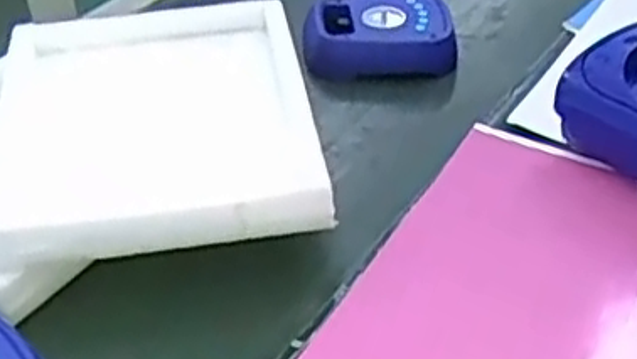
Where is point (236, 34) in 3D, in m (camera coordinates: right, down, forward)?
(-0.084, -0.149, 1.021)

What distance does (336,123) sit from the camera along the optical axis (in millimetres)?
1031

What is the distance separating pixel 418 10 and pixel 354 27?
0.250 feet

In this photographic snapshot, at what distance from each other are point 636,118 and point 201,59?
1.420ft

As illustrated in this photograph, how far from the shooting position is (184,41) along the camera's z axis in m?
1.021

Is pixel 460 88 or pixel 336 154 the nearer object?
pixel 336 154

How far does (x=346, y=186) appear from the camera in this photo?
881 mm

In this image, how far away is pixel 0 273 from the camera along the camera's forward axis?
79.4 centimetres

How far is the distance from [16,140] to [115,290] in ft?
0.634

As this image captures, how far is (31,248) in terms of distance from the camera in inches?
31.21

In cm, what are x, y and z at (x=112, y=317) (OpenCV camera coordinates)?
(-16.7, 11.2, 80.9)

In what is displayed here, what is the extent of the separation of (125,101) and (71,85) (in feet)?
0.190

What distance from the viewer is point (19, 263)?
2.582 feet

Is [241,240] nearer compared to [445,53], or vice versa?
[241,240]

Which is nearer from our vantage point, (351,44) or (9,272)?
(9,272)

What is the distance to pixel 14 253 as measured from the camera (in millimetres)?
794

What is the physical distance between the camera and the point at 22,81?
0.971m

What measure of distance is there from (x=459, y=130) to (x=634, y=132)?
0.780 ft

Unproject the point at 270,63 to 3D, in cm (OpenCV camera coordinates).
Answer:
(-4.8, -11.7, 99.6)

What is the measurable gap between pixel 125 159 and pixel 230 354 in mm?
215

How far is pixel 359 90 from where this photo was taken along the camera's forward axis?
108.2 cm

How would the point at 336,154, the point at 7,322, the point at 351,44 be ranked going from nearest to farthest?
1. the point at 7,322
2. the point at 336,154
3. the point at 351,44

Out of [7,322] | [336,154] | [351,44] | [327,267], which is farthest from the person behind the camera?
[351,44]
